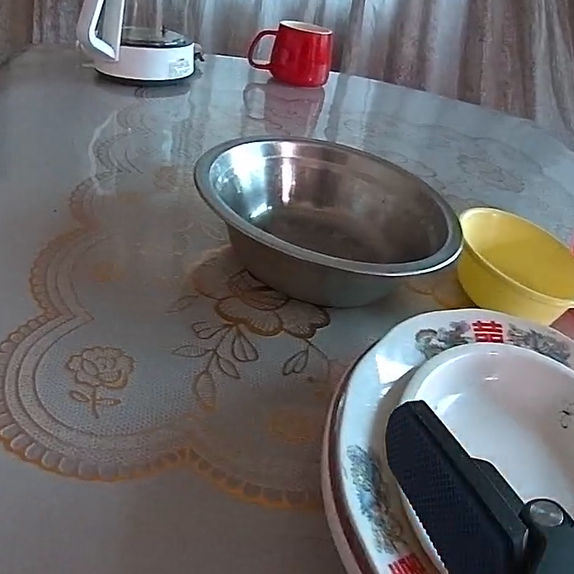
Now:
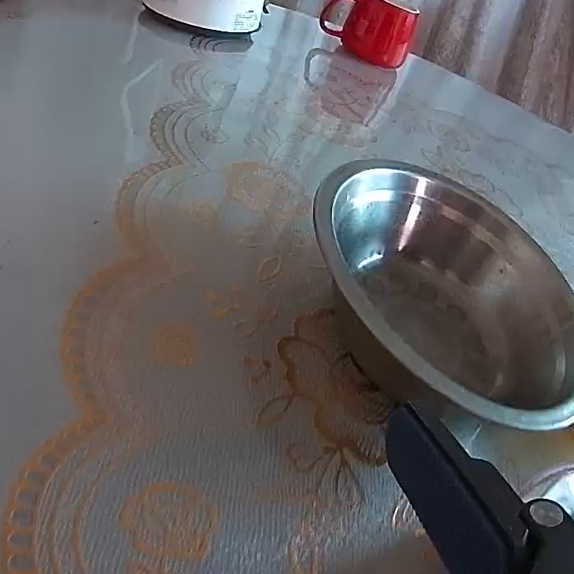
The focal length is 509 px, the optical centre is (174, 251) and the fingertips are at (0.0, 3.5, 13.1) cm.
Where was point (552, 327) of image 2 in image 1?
[419, 216]
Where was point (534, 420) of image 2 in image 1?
[398, 269]
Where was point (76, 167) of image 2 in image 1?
[40, 181]
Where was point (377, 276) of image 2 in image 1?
[268, 220]
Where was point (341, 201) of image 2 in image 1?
[220, 168]
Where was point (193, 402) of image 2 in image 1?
[121, 301]
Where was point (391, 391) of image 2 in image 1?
[280, 287]
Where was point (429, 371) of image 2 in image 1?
[295, 249]
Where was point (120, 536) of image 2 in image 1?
[65, 376]
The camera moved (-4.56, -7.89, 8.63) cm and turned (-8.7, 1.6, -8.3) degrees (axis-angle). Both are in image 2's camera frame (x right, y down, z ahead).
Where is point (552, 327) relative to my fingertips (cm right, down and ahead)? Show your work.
In image 1: (419, 216)
Lens distortion: too large to triangulate
Estimated depth ≈ 21.8 cm
Right of the camera ≈ 20.5 cm
Down from the camera ≈ 4.1 cm
Offset = (right, down, depth) - fingertips = (20.5, 4.1, 21.8) - (0.0, 3.5, 13.1) = (20.5, 0.6, 8.7) cm
Would the fingertips close on that exact spot? no
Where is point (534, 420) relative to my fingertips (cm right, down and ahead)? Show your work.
In image 1: (398, 269)
Lens distortion: too large to triangulate
Estimated depth ≈ 15.3 cm
Right of the camera ≈ 14.0 cm
Down from the camera ≈ 6.6 cm
Offset = (right, down, depth) - fingertips = (14.0, 6.6, 15.3) - (0.0, 3.5, 13.1) = (14.0, 3.1, 2.2) cm
Would the fingertips close on that exact spot? no
